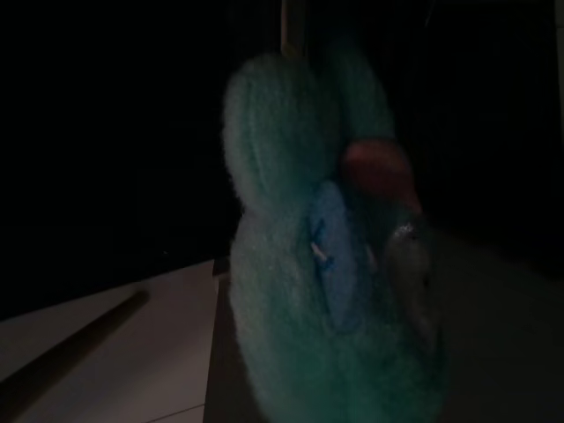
Query: Judging from the image, how far is the spot at pixel 426,300 from the spot at pixel 415,264? (in millimetres)
Result: 10 mm
Query: Give me the depth of the spot at pixel 415,264. (in millimetres)
Result: 91 mm
Query: What depth would a depth sensor at the camera report for the spot at pixel 426,300? (in millimetres)
Result: 92 mm
